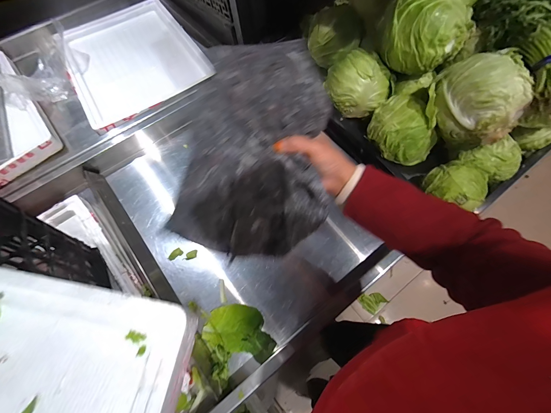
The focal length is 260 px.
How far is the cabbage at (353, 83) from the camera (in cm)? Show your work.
Endpoints: (333, 105), (385, 65)
Actual size ≈ 17.8 cm
Size in the image = sqrt((385 - 333)^2 + (105 - 65)^2) = 66 px
Depth = focal length * actual size / size in the image = 260 * 17.8 / 66 = 70.1 cm
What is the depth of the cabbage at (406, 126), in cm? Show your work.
Endpoints: (401, 94), (401, 165)
Actual size ≈ 18.0 cm
Size in the image = 165 - 94 = 71 px
Depth = focal length * actual size / size in the image = 260 * 18.0 / 71 = 65.9 cm
